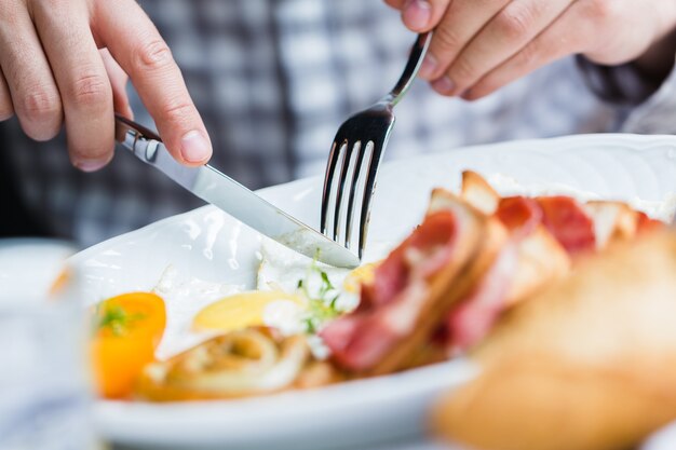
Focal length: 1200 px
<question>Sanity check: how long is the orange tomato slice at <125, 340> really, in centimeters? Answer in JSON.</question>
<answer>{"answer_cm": 3.9}</answer>
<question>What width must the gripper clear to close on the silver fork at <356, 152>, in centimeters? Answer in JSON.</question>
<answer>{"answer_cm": 2.3}</answer>
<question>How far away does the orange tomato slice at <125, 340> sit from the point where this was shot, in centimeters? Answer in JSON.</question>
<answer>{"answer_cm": 41.5}</answer>
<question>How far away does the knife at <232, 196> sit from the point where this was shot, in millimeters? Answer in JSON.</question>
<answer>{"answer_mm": 502}</answer>
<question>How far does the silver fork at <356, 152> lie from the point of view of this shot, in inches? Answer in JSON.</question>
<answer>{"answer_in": 21.5}</answer>
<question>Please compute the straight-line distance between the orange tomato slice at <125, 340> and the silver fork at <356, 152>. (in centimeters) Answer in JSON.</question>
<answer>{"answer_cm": 17.1}</answer>
